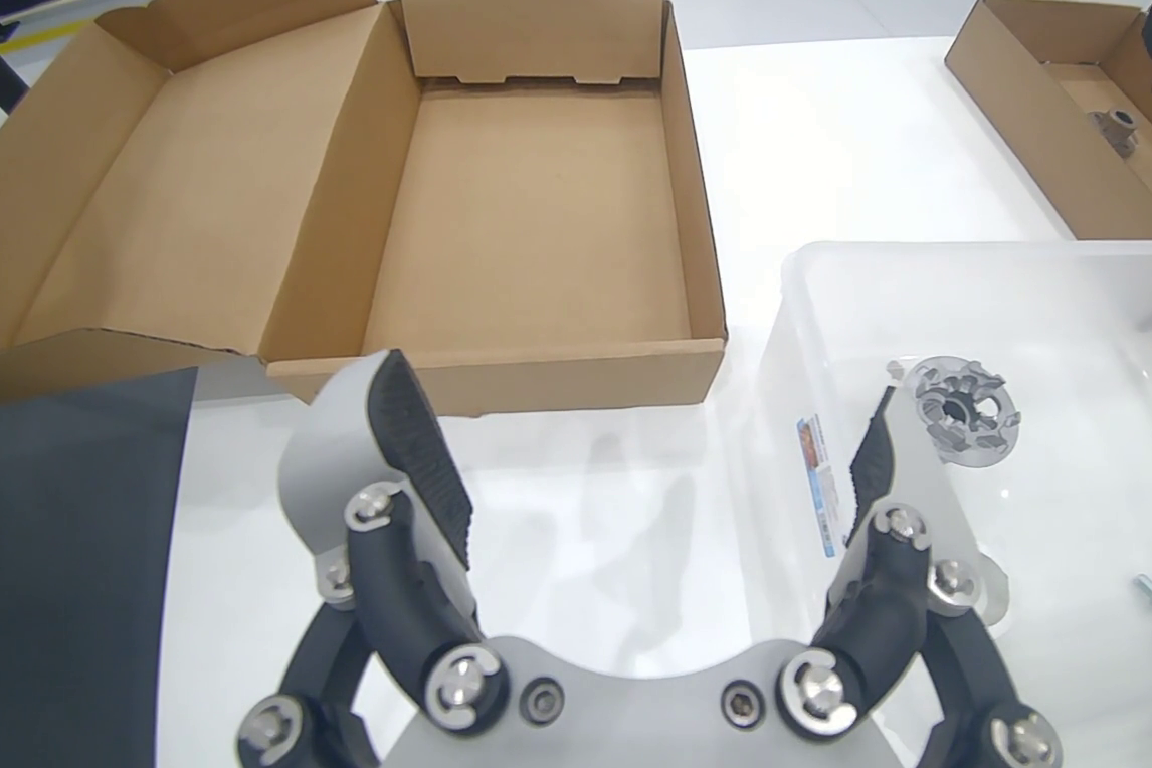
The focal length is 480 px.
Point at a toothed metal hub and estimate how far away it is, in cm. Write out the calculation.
Position in the image: (957, 419)
Endpoints: (941, 357), (992, 465)
Apparent size = sqrt((992 - 941)**2 + (465 - 357)**2) = 119 px
True size ~ 5.7 cm
Distance = focal length * true size / apparent size = 480 * 5.7 / 119 = 23.0 cm
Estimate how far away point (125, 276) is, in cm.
26.5
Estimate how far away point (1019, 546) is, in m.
0.25
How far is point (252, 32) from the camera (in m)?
0.35
